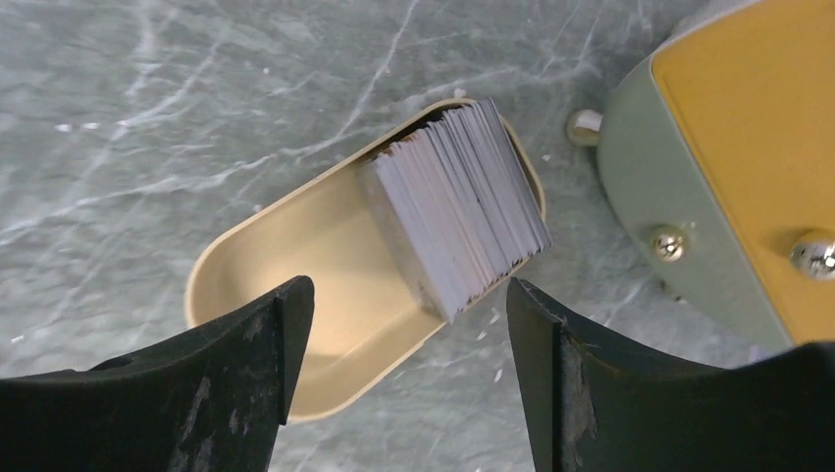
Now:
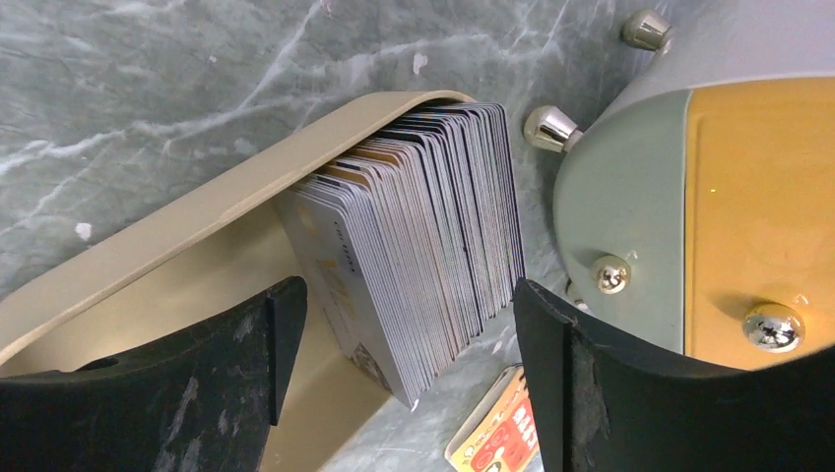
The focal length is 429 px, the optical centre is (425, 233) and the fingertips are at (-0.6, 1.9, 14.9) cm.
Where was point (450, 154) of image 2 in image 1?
[452, 132]
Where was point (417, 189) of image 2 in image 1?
[428, 154]
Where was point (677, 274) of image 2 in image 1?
[726, 229]
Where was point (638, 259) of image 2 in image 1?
[696, 227]
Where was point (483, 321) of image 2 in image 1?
[509, 260]
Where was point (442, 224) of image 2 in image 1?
[453, 178]
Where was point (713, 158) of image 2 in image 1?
[689, 103]
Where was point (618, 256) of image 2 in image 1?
[673, 226]
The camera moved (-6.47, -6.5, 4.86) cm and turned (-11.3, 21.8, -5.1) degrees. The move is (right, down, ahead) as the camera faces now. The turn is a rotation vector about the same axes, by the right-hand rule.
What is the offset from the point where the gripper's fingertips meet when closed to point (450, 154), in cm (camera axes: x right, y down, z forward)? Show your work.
Same point in image 1: (452, 132)
Lens distortion: small
With the camera's turn undone = (452, 132) rotated by (11.3, -21.8, 5.1) degrees = (294, 24)
Shift in x = 294 - 450 = -156 px
Pixels from centre = 294 - 425 = -131 px
Depth = (focal length * move right - pixels from centre * move ahead) / shift = (429 * (-6.47) - (-131) * 4.86) / (-156) = (-2775.63 - (-636.66)) / (-156) = -2138.97 / (-156) = 13.7 cm
Right of the camera = (x - centre x) * depth / focal length = (450 - 425) * 13.7 / 429 = 0.8 cm
Down from the camera = (y - centre y) * depth / focal length = (154 - 233) * 13.7 / 429 = -2.5 cm
From the fingertips = (right, down, depth) - fingertips = (0.8, -2.5, 13.7) - (-0.6, 1.9, 14.9) = (1.4, -4.4, -1.2) cm
If I closed now, would that point be between the fingertips? no
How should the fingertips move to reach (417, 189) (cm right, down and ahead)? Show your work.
Same point in image 1: (428, 154)
Lens distortion: small
With the camera's turn undone = (428, 154) rotated by (11.3, -21.8, 5.1) degrees = (264, 44)
Shift in x = 264 - 417 = -153 px
Pixels from centre = 264 - 425 = -161 px
Depth = (focal length * move right - pixels from centre * move ahead) / shift = (429 * (-6.47) - (-161) * 4.86) / (-153) = (-2775.63 - (-782.46)) / (-153) = -1993.17 / (-153) = 13.0 cm
Right of the camera = (x - centre x) * depth / focal length = (417 - 425) * 13.0 / 429 = -0.2 cm
Down from the camera = (y - centre y) * depth / focal length = (189 - 233) * 13.0 / 429 = -1.3 cm
From the fingertips = (right, down, depth) - fingertips = (-0.2, -1.3, 13.0) - (-0.6, 1.9, 14.9) = (0.4, -3.2, -1.9) cm
If I closed now, would that point be between the fingertips? no
